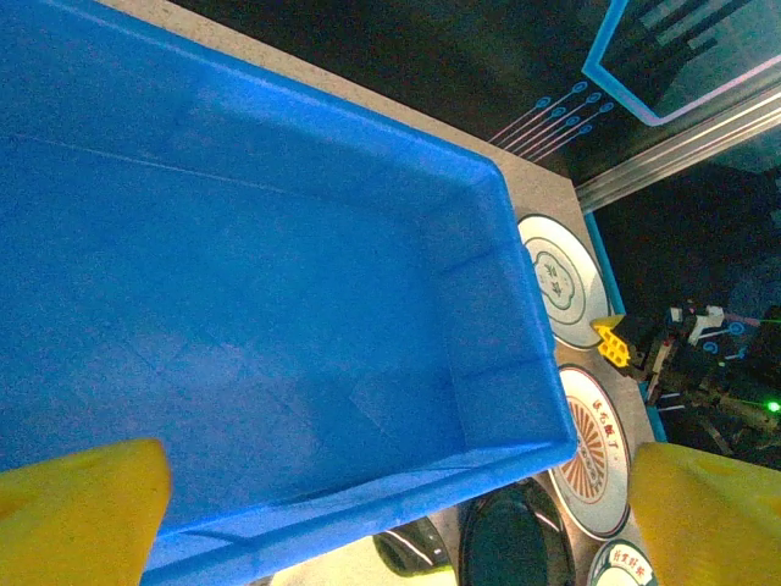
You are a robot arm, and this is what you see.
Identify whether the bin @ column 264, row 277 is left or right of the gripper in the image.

left

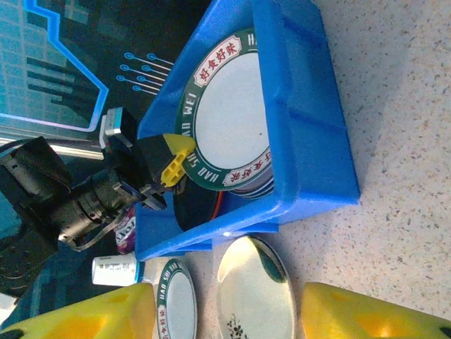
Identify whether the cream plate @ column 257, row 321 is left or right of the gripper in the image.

right

